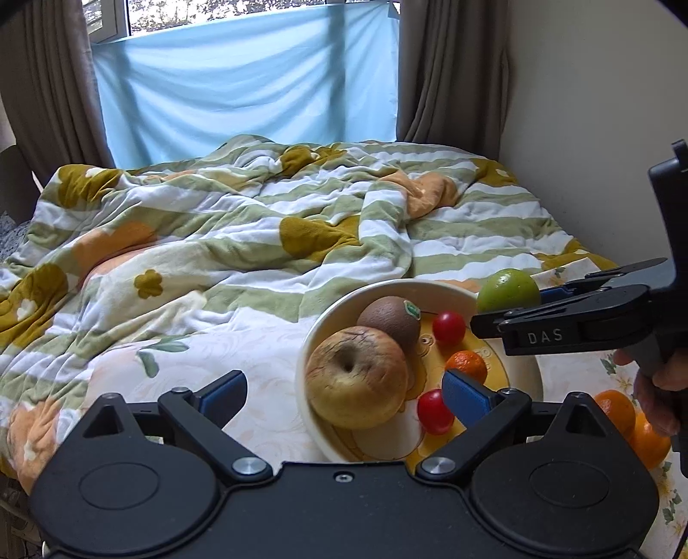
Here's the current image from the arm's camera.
If you measured from the camera, how much farther would the spot at pixel (256, 140) be than the spot at pixel (402, 365)?
[a] 33.2in
[b] 72.7in
[c] 159.6in
[a] 33.2in
Which sits closer to the camera, the spot at pixel (361, 80) or the spot at pixel (154, 201), in this frame?
[a] the spot at pixel (361, 80)
[b] the spot at pixel (154, 201)
[b] the spot at pixel (154, 201)
Which of the spot at pixel (89, 187) and the spot at pixel (254, 37) is at the greater distance from the camera?
[a] the spot at pixel (254, 37)
[b] the spot at pixel (89, 187)
[a] the spot at pixel (254, 37)
what depth is the spot at pixel (285, 412) at
[a] 2.8in
[b] 1.5in
[c] 9.6in
[d] 5.2in
[c] 9.6in
